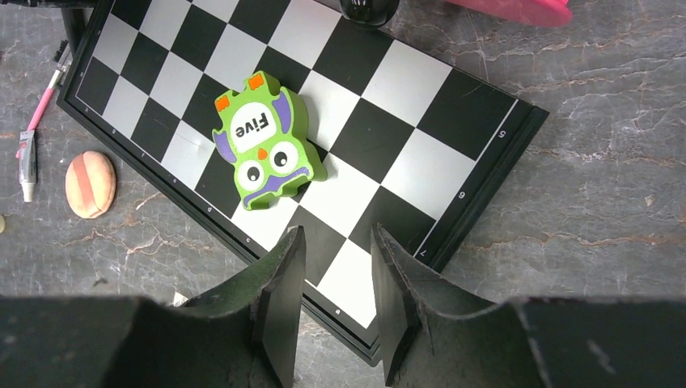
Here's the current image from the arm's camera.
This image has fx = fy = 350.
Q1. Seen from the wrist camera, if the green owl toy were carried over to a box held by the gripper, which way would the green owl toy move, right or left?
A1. Right

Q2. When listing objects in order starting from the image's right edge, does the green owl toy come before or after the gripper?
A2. After

